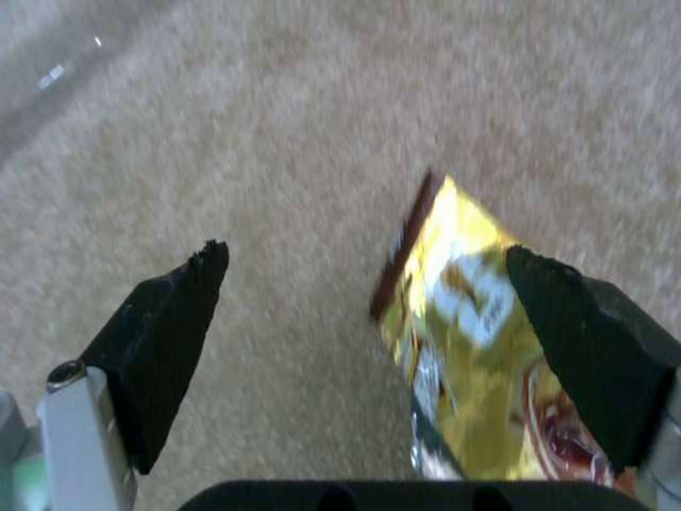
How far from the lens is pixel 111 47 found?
0.969ft

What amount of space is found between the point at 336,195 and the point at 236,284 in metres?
0.067

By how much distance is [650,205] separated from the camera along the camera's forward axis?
162 millimetres

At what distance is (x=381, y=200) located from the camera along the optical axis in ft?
0.627

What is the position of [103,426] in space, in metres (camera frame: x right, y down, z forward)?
(-0.043, 0.023, 0.063)

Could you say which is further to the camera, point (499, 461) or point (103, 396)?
point (499, 461)

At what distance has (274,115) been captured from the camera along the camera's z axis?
0.230 m

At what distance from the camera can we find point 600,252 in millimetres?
159

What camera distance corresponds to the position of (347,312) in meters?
0.172

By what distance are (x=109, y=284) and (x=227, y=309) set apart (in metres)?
0.082

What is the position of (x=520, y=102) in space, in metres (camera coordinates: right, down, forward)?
(0.102, -0.066, 0.196)

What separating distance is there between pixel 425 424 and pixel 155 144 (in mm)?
222

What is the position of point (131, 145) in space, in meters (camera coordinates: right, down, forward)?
(-0.150, -0.060, 0.247)

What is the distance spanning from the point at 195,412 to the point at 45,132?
0.233 metres

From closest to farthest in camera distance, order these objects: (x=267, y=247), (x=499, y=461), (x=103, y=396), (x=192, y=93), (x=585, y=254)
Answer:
1. (x=103, y=396)
2. (x=499, y=461)
3. (x=585, y=254)
4. (x=267, y=247)
5. (x=192, y=93)

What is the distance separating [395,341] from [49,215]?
0.245m

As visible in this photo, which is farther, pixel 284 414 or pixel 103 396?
pixel 284 414

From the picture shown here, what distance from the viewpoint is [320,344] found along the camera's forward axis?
169 mm

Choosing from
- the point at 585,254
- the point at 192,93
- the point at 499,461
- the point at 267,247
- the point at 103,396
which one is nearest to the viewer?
the point at 103,396

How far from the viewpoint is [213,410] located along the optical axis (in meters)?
0.168

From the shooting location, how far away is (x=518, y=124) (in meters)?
0.192

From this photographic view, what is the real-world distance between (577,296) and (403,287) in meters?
0.084

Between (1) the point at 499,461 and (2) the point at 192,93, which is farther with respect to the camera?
(2) the point at 192,93
